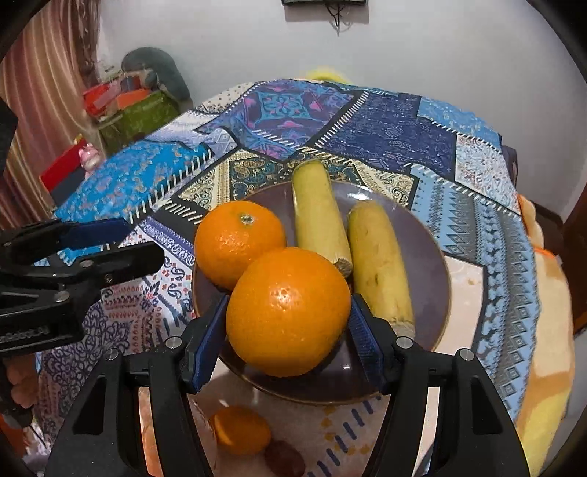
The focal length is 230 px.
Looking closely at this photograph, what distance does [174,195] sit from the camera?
242mm

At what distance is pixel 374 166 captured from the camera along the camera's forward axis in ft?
0.875

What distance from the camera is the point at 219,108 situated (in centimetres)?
37.8

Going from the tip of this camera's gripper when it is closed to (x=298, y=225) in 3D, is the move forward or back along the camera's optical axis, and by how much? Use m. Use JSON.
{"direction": "forward", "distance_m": 0.036}

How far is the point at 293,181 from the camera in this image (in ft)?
0.634

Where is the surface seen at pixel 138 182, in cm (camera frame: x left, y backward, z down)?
(19.5, -24.8, -8.0)

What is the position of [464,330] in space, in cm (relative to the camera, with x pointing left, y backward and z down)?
(-13.3, -12.2, 6.5)

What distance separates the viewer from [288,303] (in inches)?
3.51

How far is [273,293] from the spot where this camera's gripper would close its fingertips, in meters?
0.041

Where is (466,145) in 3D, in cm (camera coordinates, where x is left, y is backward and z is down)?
(-30.1, -26.3, -16.3)

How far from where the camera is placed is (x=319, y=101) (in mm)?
374

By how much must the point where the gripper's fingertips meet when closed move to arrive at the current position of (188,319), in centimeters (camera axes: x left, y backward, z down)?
(7.3, -2.0, 1.9)

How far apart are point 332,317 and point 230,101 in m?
0.451

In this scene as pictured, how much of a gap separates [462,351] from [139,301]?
21.9cm

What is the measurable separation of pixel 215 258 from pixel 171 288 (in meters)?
0.066

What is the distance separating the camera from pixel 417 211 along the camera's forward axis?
0.212 meters

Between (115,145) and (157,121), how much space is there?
33.2 cm

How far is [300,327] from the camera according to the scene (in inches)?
3.42

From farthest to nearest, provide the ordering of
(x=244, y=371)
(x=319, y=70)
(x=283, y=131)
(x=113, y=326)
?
(x=319, y=70) → (x=283, y=131) → (x=113, y=326) → (x=244, y=371)

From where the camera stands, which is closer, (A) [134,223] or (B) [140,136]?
(A) [134,223]

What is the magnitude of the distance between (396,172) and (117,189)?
1.183ft

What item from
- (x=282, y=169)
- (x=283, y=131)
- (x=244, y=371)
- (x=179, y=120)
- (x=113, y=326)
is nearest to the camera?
(x=244, y=371)

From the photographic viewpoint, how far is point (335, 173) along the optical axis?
26.1cm

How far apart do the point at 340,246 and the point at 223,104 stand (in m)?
0.403

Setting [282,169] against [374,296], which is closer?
[374,296]

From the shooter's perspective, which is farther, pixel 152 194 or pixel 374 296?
pixel 152 194

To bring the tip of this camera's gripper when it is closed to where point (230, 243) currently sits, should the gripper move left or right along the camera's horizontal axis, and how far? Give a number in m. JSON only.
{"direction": "left", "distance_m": 0.034}
